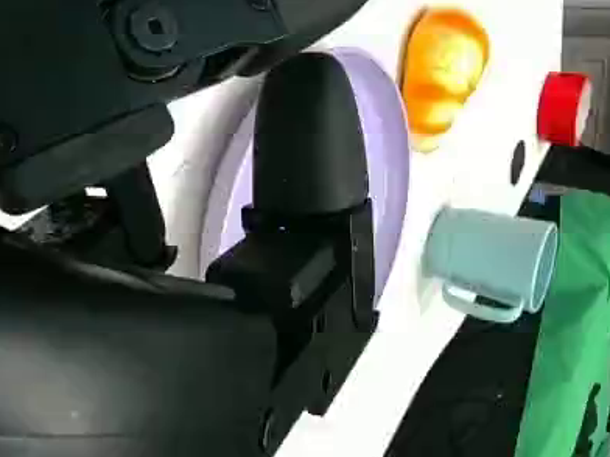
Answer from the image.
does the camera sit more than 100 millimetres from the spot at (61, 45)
no
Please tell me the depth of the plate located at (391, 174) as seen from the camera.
407 millimetres
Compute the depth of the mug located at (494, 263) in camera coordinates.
520 millimetres
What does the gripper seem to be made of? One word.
Plastic
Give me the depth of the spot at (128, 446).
64 millimetres
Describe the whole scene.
A black gripper fills much of the left side, reaching over a pale purple plate on a white surface. Beside the plate are an orange-brown item that looks like bread and a light blue-green mug. A red cylindrical object and a bright green area are at the right, with dark areas below the white surface.
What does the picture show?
A black robot gripper is over a light purple plate on a white surface, with a bread-like item and a pale blue-green mug nearby.
